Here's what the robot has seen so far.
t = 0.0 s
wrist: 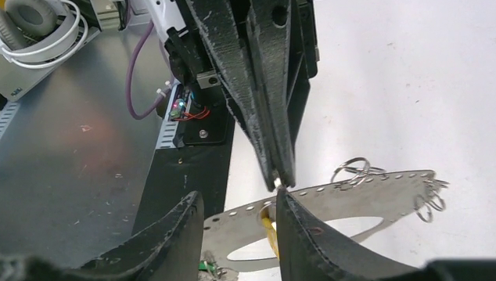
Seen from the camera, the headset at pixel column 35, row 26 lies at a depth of 75.5 centimetres.
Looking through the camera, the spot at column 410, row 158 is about 44.4 centimetres away.
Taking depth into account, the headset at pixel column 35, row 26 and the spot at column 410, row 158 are 80.6 centimetres apart.
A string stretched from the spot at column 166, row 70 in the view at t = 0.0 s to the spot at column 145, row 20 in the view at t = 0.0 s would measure 19.3 centimetres.
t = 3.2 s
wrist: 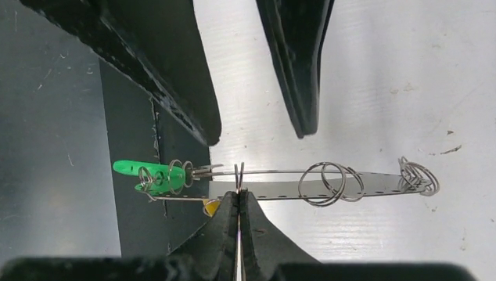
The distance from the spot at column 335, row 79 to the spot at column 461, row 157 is 13.2 centimetres.
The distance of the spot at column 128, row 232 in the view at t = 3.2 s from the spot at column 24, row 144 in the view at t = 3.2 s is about 18.8 centimetres.
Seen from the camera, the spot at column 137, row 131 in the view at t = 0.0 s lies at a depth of 57.0 centimetres.
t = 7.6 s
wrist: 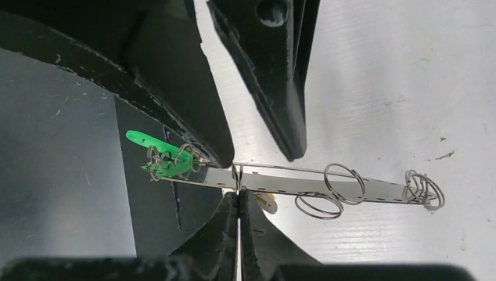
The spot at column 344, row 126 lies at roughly 34.9 centimetres from the camera.
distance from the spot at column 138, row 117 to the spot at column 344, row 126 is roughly 24.5 centimetres
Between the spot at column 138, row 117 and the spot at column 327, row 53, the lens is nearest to the spot at column 327, row 53.
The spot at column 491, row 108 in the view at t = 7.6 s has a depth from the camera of 31.2 centimetres.
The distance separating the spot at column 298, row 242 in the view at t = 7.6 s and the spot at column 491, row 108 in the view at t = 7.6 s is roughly 22.4 centimetres.
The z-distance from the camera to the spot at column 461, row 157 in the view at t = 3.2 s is 30.2 centimetres.
